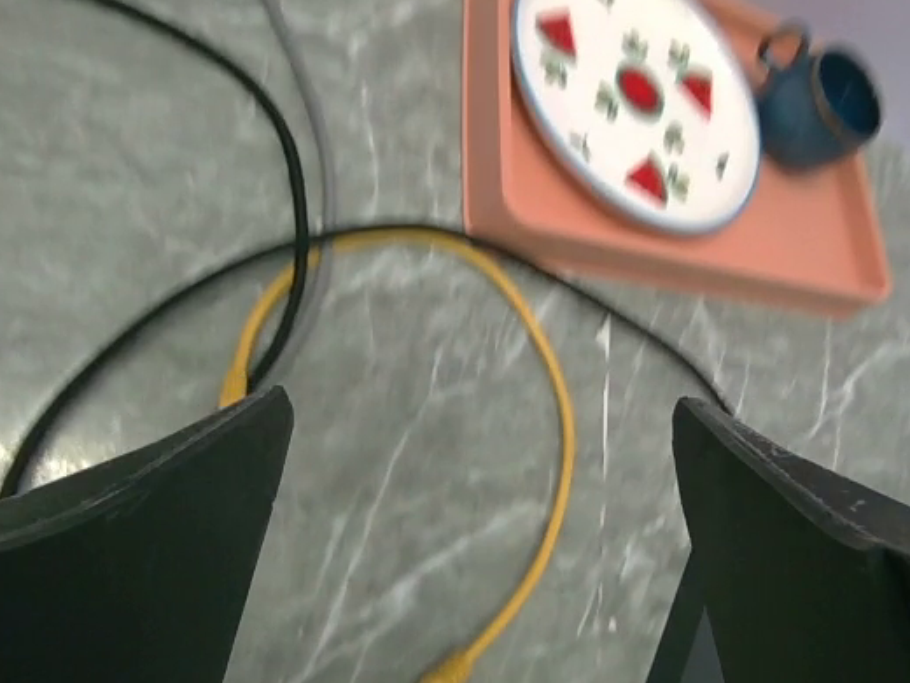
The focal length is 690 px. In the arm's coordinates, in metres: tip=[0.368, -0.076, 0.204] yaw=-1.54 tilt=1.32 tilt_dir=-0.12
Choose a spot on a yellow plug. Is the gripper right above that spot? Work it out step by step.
Yellow plug: pixel (443, 682)
Going straight down, the gripper lands at: (275, 506)
Error right in the picture: about 0.080 m
Error up in the picture: about -0.070 m
Picture right, in the arm's axes = (cos(yaw), sin(yaw)) = (cos(-1.54), sin(-1.54)) = (0.031, -1.000)
Picture up, in the arm's axes = (-sin(yaw), cos(yaw)) = (1.000, 0.031)
Move = error right * picture right + error up * picture up = 0.080 * (0.031, -1.000) + (-0.070) * (1.000, 0.031) = (-0.068, -0.082) m
New position = tip + move = (0.368, -0.076) + (-0.068, -0.082) = (0.300, -0.158) m
Length of the move = sqrt((-0.068)^2 + (-0.082)^2) = 0.107 m
Lined up (within 0.02 m)? 0.107 >= 0.02, so no
